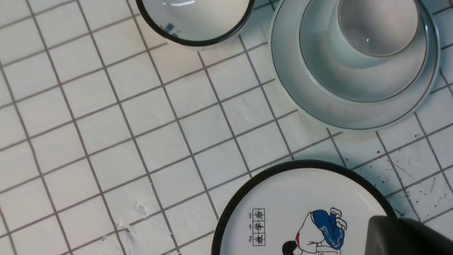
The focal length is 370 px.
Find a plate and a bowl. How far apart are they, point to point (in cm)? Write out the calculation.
Plate: at (292, 231), depth ~ 37.6 cm
Bowl: at (197, 19), depth ~ 38.1 cm
Gap across the image ~ 23.7 cm
Depth gap = 38.1 - 37.6 = 0.5 cm
Total distance = sqrt(gap across the image**2 + depth gap**2) = sqrt(23.7**2 + 0.5**2) = 23.7 cm
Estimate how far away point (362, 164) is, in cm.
39.4
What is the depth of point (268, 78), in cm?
39.8
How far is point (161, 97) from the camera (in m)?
0.388
